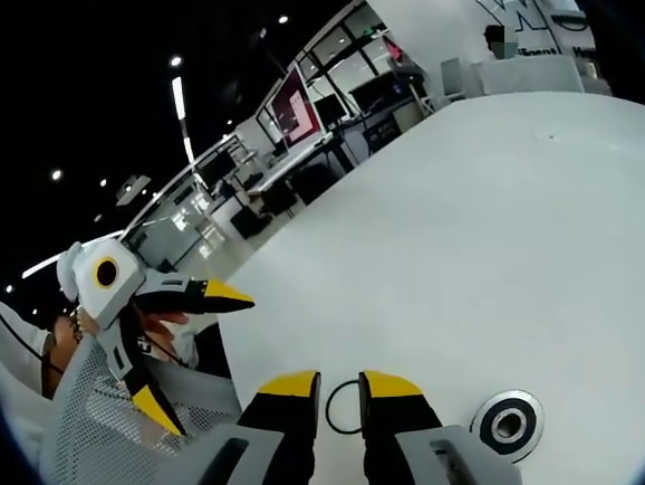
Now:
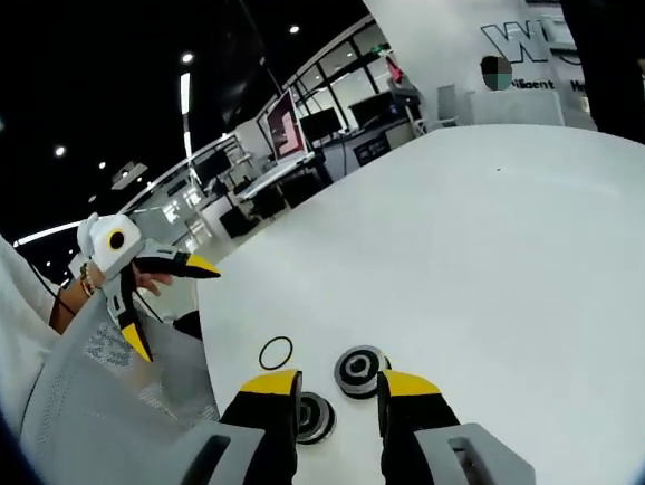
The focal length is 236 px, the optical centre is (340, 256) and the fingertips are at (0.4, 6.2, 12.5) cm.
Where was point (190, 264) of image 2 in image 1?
[209, 294]
